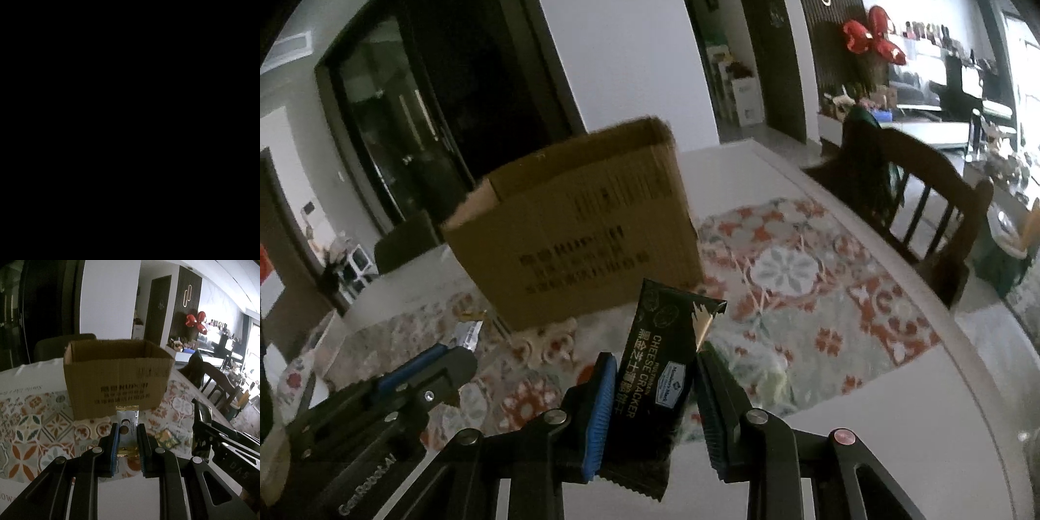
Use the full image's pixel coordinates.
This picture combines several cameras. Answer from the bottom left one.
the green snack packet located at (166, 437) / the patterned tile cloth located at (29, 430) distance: 34 centimeters
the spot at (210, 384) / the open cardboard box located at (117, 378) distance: 61 centimeters
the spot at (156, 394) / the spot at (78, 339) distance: 54 centimeters
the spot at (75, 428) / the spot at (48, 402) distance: 14 centimeters
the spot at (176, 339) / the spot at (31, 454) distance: 271 centimeters
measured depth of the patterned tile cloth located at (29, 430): 22 centimeters
